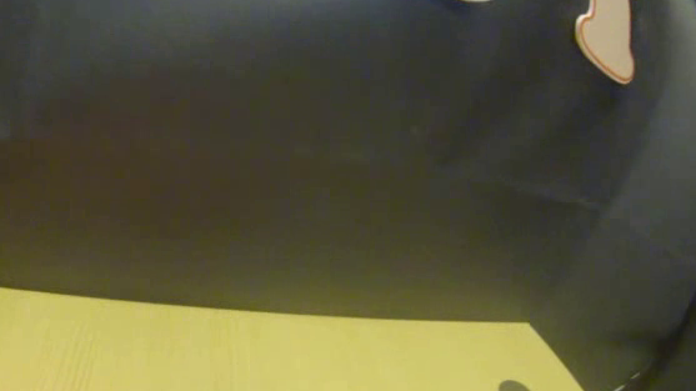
**How far away from the viewer does point x=526, y=281 sit? Give it in cm. Roughly is fine.**
47

**Point x=110, y=54 — depth? Give it in cm. Roughly is fine.**
23

**Which object, point x=511, y=81 or point x=404, y=285, has more distance to the camera?**
point x=404, y=285

**Depth difference? point x=130, y=319 vs. point x=5, y=151. Give it in cm. Roughly is fine.**
7

**Please estimate how far point x=110, y=54 lies from point x=526, y=281. Give it in cm. Roughly is fine.**
51

